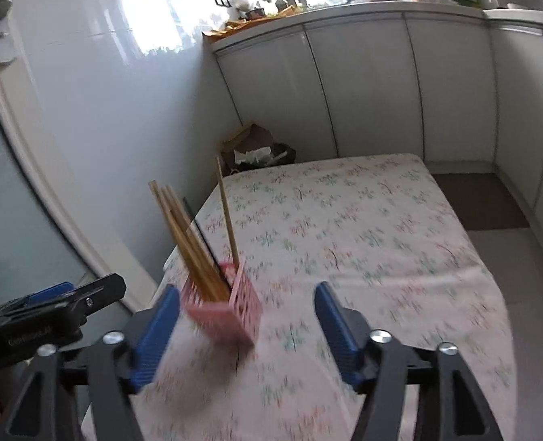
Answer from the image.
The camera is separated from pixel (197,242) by 12.3 in.
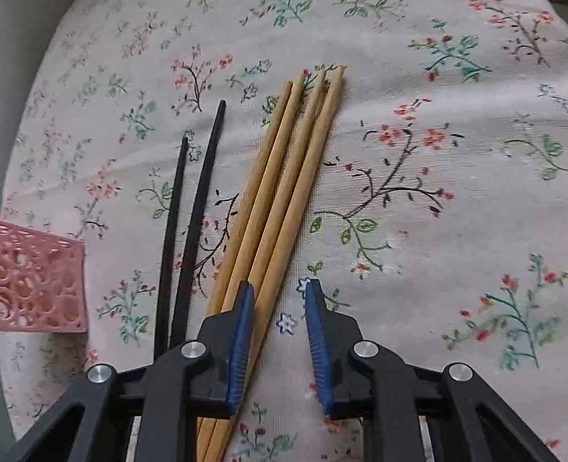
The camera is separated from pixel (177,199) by 6.5 in.
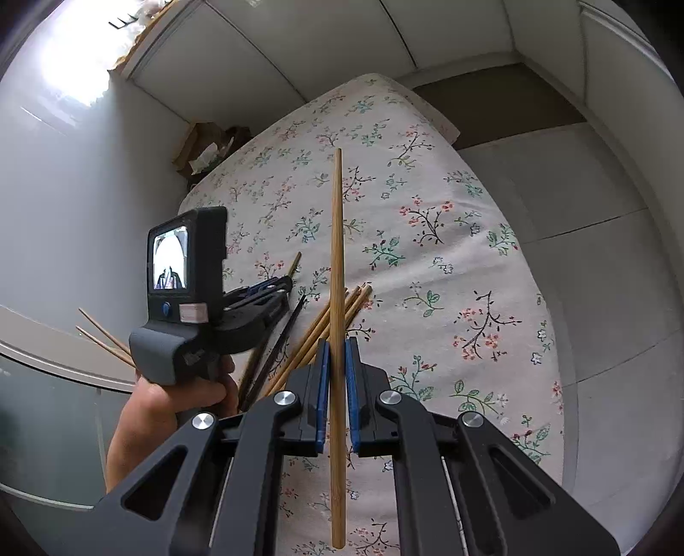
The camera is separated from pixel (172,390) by 5.2 in.
